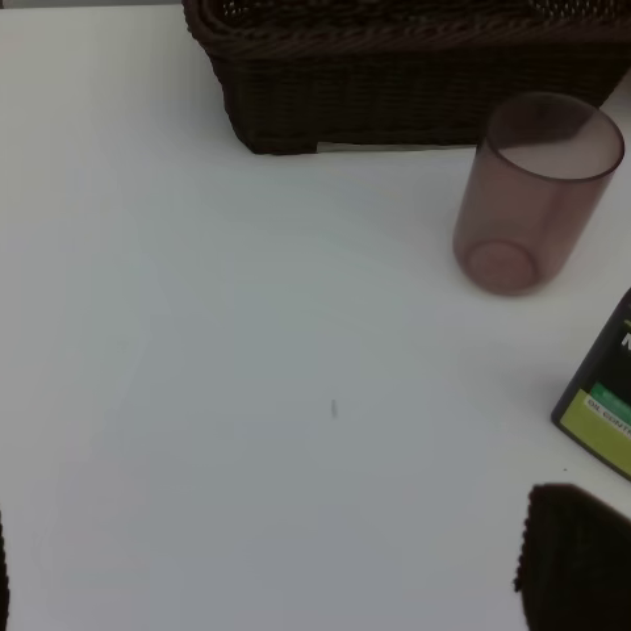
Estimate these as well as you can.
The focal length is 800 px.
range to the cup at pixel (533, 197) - 41 centimetres
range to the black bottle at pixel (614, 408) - 38 centimetres
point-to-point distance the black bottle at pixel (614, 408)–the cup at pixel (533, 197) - 11 centimetres
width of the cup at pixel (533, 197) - 7 centimetres
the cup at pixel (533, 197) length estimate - 12 centimetres
